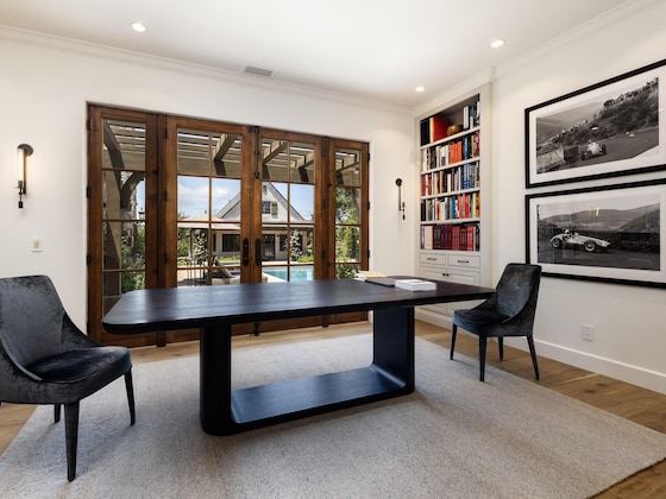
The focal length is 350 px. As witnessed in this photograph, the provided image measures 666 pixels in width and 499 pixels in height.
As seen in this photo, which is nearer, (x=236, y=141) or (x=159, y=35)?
(x=159, y=35)

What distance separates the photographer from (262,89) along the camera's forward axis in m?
3.98

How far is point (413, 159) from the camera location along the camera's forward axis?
4.95 m

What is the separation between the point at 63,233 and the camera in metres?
3.13

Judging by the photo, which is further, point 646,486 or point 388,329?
point 388,329

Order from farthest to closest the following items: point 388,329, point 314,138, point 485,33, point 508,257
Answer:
point 314,138
point 508,257
point 485,33
point 388,329

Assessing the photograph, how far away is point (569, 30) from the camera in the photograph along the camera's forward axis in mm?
3094

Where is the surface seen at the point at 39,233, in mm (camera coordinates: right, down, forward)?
(-2635, -145, 3038)

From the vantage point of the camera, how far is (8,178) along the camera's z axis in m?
2.93

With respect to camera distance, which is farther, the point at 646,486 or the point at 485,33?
the point at 485,33

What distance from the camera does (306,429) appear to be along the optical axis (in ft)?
6.50

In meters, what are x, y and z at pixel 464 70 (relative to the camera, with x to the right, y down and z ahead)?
(1.42, -1.95, 3.85)

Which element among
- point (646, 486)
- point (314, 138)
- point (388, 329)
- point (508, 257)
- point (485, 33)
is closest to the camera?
point (646, 486)

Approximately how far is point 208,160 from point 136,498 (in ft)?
10.4

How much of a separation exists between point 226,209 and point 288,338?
5.25 feet

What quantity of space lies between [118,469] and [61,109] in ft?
10.3

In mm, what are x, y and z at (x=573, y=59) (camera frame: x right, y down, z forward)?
(2102, -1662, 3132)

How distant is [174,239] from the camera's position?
363 cm

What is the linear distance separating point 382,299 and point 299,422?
0.89m

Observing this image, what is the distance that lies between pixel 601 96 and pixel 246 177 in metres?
3.37

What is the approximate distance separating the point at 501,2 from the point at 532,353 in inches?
106

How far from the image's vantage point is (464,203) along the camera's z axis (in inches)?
165

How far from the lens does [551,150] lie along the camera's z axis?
10.8ft
